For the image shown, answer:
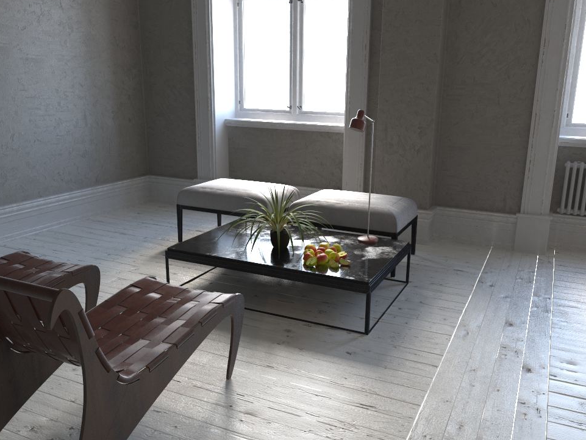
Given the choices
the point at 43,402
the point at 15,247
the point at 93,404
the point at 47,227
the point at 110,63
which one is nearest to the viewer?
the point at 93,404

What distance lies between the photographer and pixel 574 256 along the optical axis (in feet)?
13.6

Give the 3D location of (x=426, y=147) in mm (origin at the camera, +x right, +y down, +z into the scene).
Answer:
(1065, -574, 4266)

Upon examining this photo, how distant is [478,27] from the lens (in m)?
4.08

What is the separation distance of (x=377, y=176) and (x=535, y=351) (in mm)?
2182

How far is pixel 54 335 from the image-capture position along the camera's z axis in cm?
175

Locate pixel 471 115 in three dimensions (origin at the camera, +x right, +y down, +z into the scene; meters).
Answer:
(1.42, -0.84, 4.25)

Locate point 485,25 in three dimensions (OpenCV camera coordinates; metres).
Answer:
(1.47, -1.48, 4.06)

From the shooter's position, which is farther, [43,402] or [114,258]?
[114,258]

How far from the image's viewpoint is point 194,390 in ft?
7.62

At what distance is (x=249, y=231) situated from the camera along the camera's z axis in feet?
12.1

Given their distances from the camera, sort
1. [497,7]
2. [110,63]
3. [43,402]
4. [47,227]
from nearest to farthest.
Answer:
1. [43,402]
2. [497,7]
3. [47,227]
4. [110,63]

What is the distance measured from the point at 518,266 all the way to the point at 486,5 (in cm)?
198

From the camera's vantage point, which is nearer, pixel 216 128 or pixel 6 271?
pixel 6 271

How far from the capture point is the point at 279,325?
2.95m

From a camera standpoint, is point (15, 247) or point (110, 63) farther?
point (110, 63)

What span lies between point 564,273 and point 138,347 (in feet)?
9.99

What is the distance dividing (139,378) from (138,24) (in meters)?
4.48

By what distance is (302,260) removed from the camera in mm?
3104

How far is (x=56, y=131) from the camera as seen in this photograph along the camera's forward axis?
187 inches

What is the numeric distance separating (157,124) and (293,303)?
3150 mm

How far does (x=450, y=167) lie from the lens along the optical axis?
441 cm

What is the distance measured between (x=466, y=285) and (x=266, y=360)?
1606mm
